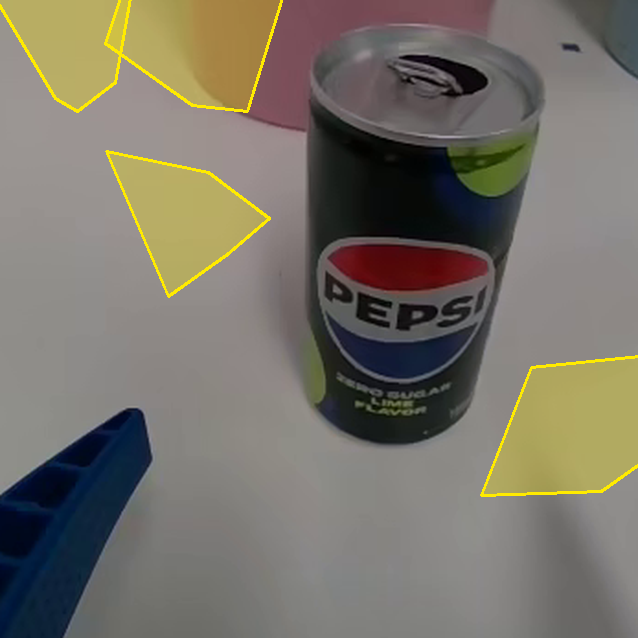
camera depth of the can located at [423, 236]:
0.153 metres.
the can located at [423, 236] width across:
0.048 metres.
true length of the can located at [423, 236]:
0.110 metres.
